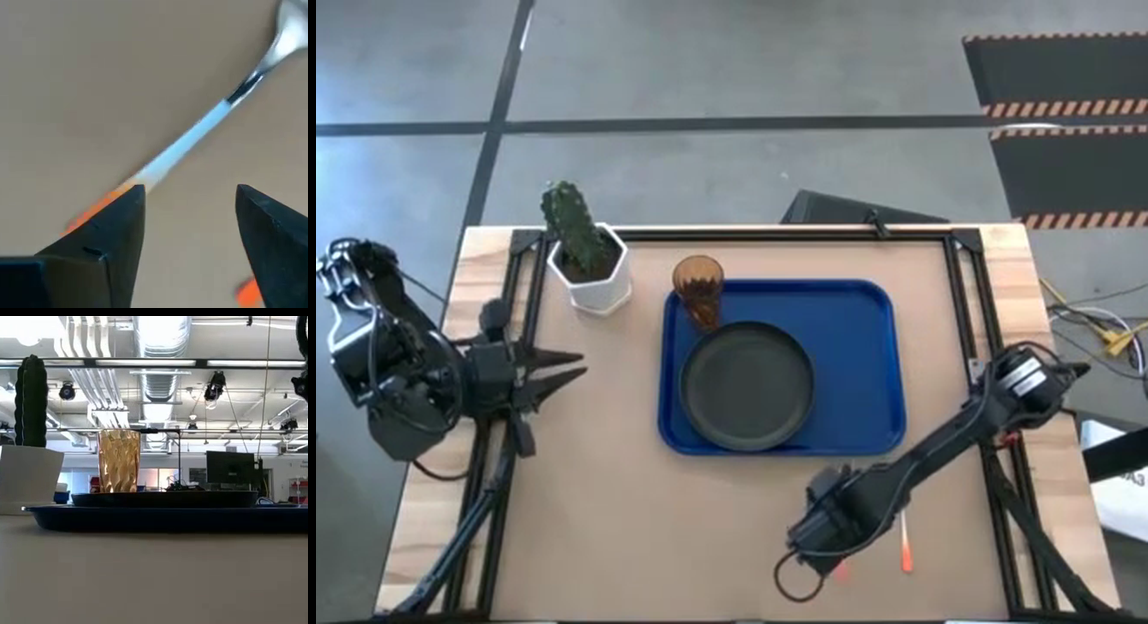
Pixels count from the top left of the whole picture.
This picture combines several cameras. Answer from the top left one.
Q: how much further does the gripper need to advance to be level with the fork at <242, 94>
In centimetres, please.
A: around 1.8 centimetres
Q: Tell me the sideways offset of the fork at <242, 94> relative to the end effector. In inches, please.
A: 0.7 inches right
